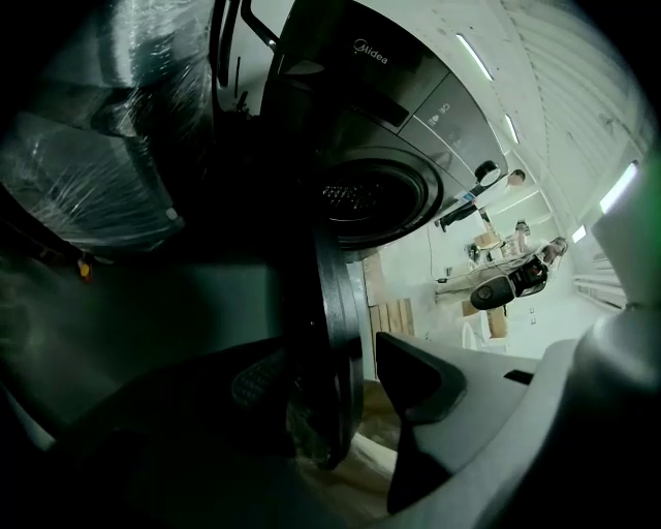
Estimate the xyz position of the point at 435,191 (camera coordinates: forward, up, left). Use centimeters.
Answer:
(32.8, 17.6, -26.4)

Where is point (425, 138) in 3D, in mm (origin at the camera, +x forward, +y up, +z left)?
(198, 207, -160)

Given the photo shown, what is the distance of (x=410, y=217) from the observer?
455 millimetres

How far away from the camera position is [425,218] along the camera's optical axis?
0.450 metres

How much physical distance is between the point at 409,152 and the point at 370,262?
0.725m

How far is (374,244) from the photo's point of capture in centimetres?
62.1

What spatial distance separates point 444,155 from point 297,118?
10.64 inches

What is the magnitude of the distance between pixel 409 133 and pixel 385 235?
0.400 m

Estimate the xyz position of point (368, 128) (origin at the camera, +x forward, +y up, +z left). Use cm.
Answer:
(19.2, 20.4, -5.9)

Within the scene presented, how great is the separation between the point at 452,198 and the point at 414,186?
0.147 metres

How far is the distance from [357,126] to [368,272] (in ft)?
2.542

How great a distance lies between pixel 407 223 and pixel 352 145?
353 mm

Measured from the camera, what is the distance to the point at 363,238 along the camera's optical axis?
1.950 feet

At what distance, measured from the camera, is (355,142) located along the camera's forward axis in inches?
8.53

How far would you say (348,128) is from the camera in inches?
7.62

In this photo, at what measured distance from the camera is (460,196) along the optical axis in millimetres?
343

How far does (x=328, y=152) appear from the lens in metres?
0.235

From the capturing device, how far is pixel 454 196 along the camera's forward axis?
13.50 inches
